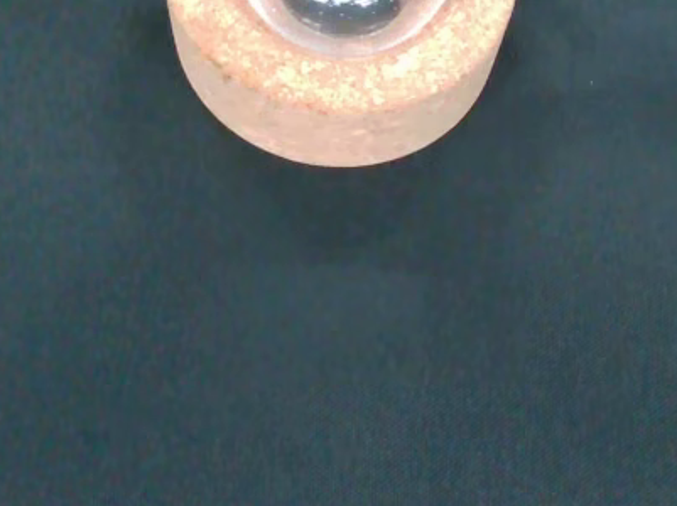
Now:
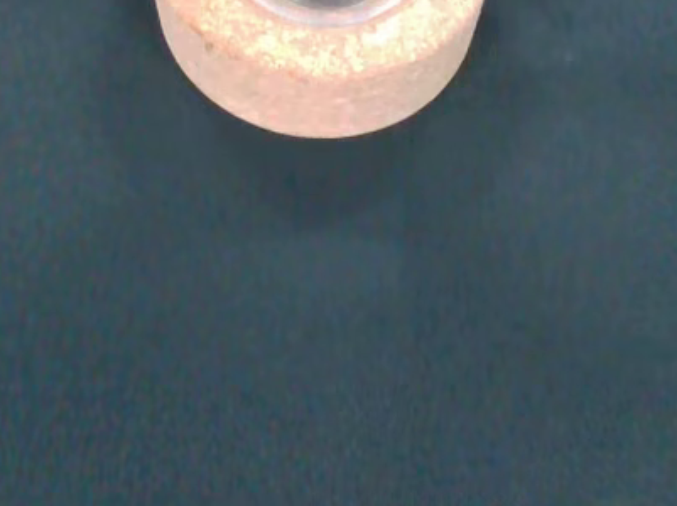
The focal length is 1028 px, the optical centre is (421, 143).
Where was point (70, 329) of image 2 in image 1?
[84, 363]
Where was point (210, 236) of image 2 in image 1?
[226, 267]
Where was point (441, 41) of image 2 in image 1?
[463, 72]
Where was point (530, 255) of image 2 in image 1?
[551, 287]
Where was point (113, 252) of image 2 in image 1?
[128, 283]
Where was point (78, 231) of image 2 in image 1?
[93, 262]
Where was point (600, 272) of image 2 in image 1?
[622, 305]
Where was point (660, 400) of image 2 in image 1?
out of view
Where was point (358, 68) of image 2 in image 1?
[378, 100]
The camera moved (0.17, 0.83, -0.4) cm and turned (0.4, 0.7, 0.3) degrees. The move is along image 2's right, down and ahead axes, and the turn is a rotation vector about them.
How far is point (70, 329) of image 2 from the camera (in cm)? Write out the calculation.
Same point in image 1: (84, 363)
Lens distortion: small
Without the rotation = (84, 363) rotated by (-0.4, -0.7, -0.3) degrees = (71, 373)
Disparity in y = 373 − 329 = 44 px
Pixels from centre = 373 − 143 = 230 px
Depth = (focal length × move down − pixels from centre × move ahead) / disparity = (1028 × 0.83 − 230 × (-0.4)) / 44 = (853.24 − (-92)) / 44 = 945.24 / 44 = 21.5 cm
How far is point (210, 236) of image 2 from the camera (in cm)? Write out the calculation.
Same point in image 1: (226, 267)
Lens distortion: small
Without the rotation = (226, 267) rotated by (-0.4, -0.7, -0.3) degrees = (213, 276)
Disparity in y = 276 − 236 = 40 px
Pixels from centre = 276 − 143 = 133 px
Depth = (focal length × move down − pixels from centre × move ahead) / disparity = (1028 × 0.83 − 133 × (-0.4)) / 40 = (853.24 − (-53.2)) / 40 = 906.44 / 40 = 22.7 cm
